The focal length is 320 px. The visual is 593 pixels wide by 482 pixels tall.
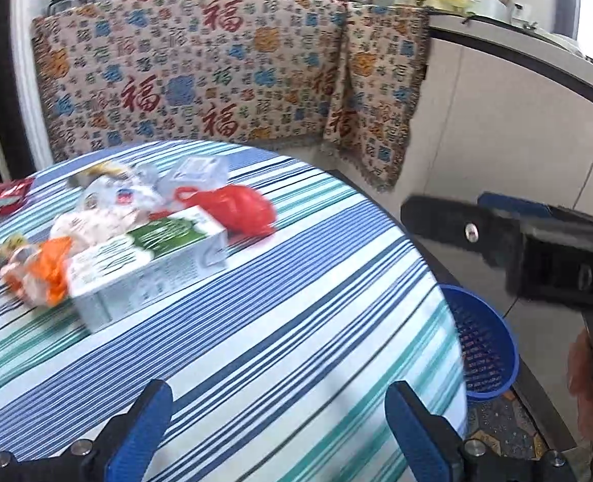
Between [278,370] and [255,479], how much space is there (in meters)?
0.070

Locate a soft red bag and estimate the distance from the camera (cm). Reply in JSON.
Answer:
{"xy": [242, 208], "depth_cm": 25.3}

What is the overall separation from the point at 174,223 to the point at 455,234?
189 millimetres

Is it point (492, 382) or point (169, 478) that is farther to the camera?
point (492, 382)

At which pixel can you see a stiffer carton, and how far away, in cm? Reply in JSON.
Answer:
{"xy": [150, 264], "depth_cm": 18.9}

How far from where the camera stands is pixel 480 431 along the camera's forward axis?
0.558m

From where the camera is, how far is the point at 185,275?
21.6 centimetres

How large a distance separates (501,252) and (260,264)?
0.622ft

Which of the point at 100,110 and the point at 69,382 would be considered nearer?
the point at 69,382

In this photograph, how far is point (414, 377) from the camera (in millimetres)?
184

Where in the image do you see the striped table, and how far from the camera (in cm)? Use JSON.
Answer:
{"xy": [283, 351], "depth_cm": 19.1}

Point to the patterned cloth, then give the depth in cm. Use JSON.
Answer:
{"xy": [202, 70], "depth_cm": 80.3}

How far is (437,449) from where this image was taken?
6.3 cm

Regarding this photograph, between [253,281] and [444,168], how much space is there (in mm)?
756

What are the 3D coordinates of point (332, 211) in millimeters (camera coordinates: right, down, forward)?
(39, -33, 341)

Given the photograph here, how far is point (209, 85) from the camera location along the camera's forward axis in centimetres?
84.2

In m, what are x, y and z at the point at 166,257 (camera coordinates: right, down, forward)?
(-0.086, 0.009, 0.196)

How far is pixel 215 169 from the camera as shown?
0.327m

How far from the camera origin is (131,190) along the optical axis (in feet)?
0.860

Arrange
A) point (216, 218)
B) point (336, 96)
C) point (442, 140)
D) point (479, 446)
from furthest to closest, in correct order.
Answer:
1. point (336, 96)
2. point (442, 140)
3. point (216, 218)
4. point (479, 446)

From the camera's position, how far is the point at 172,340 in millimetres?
186
